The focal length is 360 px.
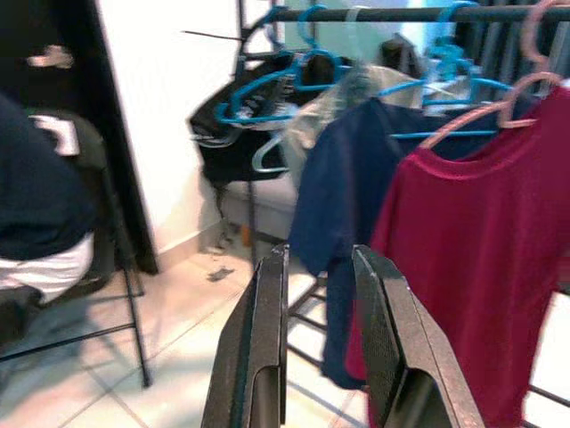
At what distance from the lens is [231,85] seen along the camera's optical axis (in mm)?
608

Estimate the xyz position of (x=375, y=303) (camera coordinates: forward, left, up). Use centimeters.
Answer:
(8.5, -2.1, -2.2)

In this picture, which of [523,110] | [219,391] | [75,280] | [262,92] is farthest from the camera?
[75,280]

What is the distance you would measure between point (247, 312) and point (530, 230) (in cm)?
41.3

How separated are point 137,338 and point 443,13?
94.9 cm

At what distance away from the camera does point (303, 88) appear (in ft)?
1.82

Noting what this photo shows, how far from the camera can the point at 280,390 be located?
69mm

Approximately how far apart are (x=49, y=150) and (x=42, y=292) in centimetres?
30.8

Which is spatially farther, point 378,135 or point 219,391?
point 378,135

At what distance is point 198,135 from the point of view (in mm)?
632

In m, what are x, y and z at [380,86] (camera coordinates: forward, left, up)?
(0.471, -0.124, 0.161)

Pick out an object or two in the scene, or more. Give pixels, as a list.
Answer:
- pink hanger (507,109)
- black rack rail (402,14)

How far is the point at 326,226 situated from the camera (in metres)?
0.42

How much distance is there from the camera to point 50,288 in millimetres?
760

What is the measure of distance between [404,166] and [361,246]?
0.29 m

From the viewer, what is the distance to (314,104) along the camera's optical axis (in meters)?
0.46

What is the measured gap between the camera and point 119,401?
898mm

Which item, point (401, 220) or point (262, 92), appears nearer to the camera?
point (401, 220)
